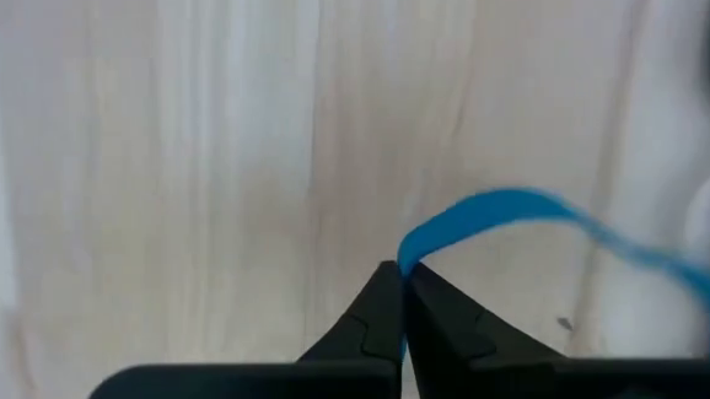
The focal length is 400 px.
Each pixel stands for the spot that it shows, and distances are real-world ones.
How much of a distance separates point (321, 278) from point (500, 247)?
0.061 m

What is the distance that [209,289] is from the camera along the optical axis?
0.130 m

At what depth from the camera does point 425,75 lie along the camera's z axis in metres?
0.121

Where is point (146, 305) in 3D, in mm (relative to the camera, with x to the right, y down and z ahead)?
(-68, 35, 131)

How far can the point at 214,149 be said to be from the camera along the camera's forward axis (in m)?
0.122

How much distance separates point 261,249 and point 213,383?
9.6 cm

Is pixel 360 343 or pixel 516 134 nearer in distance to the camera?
pixel 360 343

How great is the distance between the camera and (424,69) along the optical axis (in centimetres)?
12.1

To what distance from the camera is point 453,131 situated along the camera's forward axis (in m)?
0.124

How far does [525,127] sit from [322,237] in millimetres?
74

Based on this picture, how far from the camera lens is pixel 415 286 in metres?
0.087

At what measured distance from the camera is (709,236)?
135 millimetres

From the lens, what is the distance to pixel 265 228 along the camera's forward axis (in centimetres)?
12.8

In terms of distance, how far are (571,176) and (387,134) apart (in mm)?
62

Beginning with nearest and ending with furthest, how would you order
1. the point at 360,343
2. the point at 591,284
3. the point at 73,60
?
1. the point at 360,343
2. the point at 73,60
3. the point at 591,284

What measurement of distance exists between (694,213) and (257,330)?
0.155m

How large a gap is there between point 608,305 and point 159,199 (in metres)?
0.156

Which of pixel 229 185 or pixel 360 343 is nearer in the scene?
pixel 360 343

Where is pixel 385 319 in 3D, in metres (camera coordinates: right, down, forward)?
(0.005, 0.021, 0.071)

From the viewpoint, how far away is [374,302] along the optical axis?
0.258 ft

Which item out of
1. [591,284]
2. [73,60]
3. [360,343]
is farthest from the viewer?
[591,284]

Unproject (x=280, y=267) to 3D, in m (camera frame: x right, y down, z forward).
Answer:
(-0.024, 0.022, 0.130)
